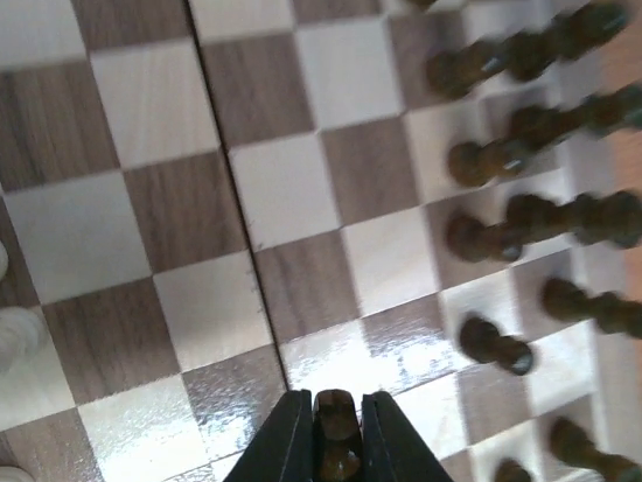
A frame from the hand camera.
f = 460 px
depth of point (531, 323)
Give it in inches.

Roughly 6.6 inches.

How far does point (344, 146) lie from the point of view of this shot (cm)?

Roughly 14.4 centimetres.

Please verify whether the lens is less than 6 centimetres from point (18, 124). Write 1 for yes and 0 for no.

0

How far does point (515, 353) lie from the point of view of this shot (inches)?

Roughly 5.5 inches.

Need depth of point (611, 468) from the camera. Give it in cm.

Roughly 15.1 centimetres.

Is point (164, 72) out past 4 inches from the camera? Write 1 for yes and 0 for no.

1

